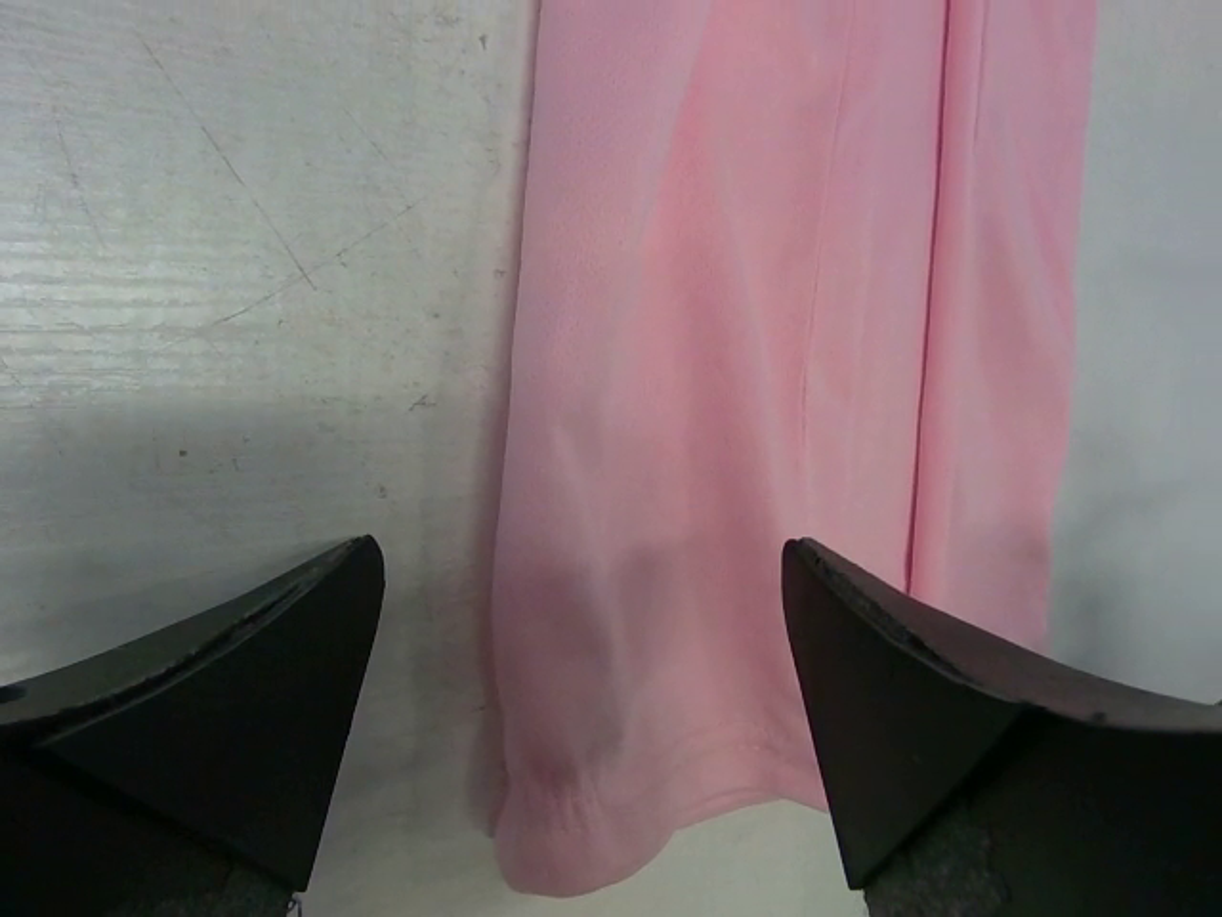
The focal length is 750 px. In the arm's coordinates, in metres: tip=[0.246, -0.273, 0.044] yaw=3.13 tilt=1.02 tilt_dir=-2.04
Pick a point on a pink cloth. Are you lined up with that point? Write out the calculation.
Pink cloth: at (795, 297)
Going straight down, the gripper lands at: (517, 540)
Error right in the image ≈ 0.088 m
Error up in the image ≈ 0.066 m
Image right, in the arm's axes = (cos(yaw), sin(yaw)) = (cos(3.13), sin(3.13)) = (-1.000, 0.012)
Image up, in the arm's axes = (-sin(yaw), cos(yaw)) = (-0.012, -1.000)
Move = error right × image right + error up × image up = 0.088 × (-1.000, 0.012) + 0.066 × (-0.012, -1.000) = (-0.089, -0.065) m
Goal = tip + move = (0.246, -0.273) + (-0.089, -0.065) = (0.157, -0.338) m
Distance to move = √((-0.089)² + (-0.065)²) = 0.110 m
Lined up (within 0.02 m)? 0.110 ≥ 0.02, so no
